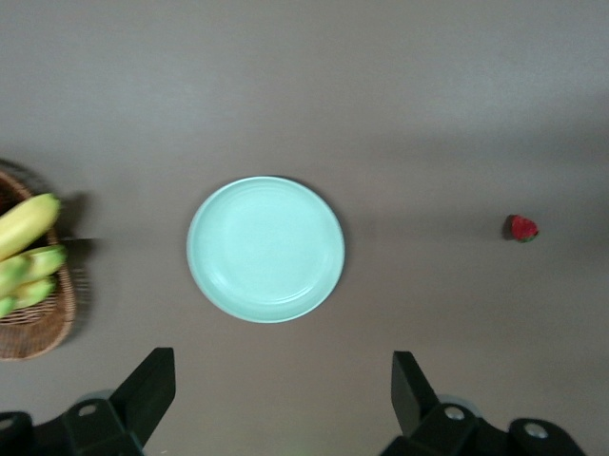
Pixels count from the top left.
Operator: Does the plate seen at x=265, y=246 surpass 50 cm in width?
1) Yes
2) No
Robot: 2
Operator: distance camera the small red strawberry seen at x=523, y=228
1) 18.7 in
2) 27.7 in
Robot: 1
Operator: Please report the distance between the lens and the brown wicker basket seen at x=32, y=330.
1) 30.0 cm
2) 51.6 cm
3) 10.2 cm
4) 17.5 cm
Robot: 2
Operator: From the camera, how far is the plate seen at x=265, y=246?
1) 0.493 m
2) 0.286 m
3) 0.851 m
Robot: 1
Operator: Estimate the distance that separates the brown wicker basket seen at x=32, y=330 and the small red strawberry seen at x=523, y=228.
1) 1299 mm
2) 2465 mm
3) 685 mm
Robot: 3
